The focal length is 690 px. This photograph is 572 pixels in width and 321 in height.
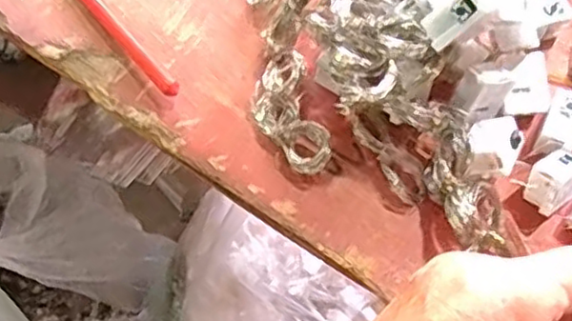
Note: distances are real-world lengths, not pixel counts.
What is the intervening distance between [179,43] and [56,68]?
0.06 m

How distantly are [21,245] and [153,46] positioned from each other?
29.1cm

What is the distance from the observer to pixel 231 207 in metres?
0.68

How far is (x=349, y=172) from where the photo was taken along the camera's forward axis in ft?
0.99

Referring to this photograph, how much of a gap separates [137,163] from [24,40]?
0.837 ft

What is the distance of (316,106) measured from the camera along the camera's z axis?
0.32 m

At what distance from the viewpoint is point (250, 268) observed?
2.303ft

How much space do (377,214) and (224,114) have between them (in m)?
0.08

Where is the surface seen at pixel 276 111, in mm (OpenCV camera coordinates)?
(-4, -21, 301)

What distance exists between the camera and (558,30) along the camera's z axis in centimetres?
33.4

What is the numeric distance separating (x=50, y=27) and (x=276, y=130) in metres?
0.13

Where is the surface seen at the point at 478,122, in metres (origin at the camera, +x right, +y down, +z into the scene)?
(0.082, -0.016, 0.301)

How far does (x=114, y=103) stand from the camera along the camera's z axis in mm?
319

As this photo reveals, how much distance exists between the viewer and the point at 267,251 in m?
0.73

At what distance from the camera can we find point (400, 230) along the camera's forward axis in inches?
11.40

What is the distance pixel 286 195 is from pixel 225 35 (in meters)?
0.09

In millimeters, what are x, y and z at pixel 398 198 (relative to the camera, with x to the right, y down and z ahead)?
(47, 17, 295)

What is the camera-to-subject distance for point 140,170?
0.58m
